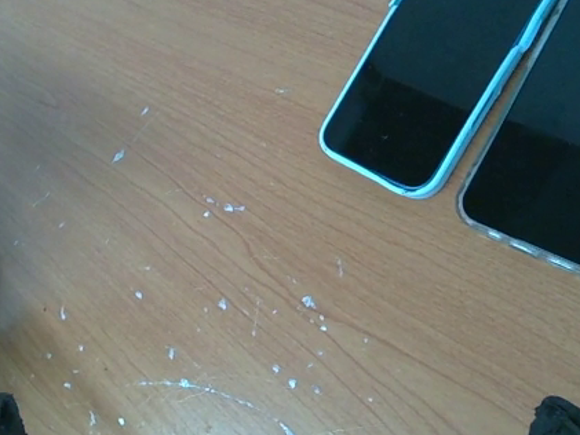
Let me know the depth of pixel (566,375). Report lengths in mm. 227
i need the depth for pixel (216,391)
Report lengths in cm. 30.4
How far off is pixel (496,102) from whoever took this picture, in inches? 10.6
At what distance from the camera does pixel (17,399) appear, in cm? 38.0
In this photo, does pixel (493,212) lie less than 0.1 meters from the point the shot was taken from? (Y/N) N
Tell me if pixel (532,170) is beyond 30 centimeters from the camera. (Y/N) N
